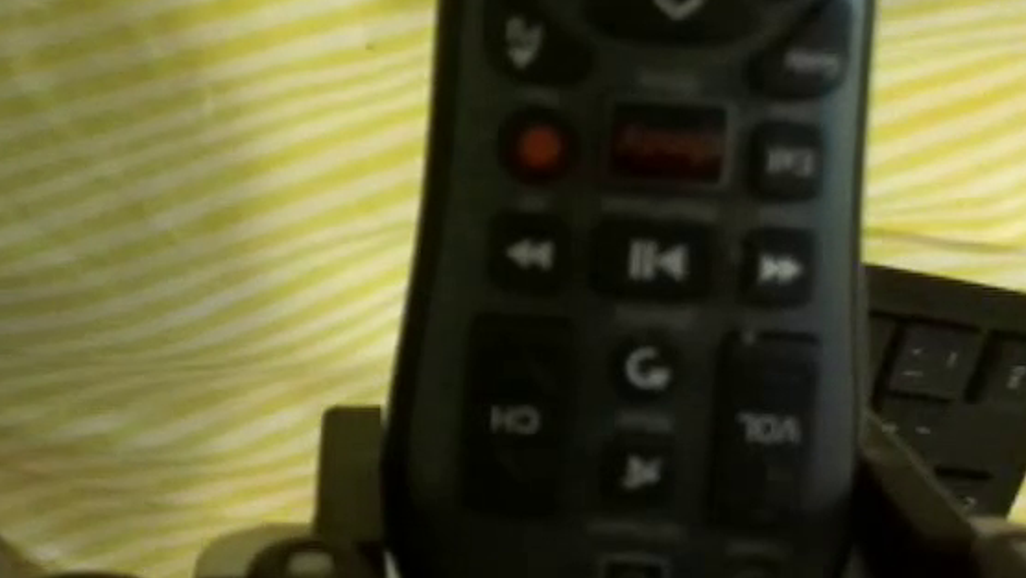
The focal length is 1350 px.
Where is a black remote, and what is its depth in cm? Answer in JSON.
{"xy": [624, 381], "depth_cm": 13.6}
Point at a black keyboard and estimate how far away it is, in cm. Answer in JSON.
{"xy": [978, 344], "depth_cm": 31.3}
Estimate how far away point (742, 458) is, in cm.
13.6
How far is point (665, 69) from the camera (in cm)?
13.5
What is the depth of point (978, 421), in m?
0.322
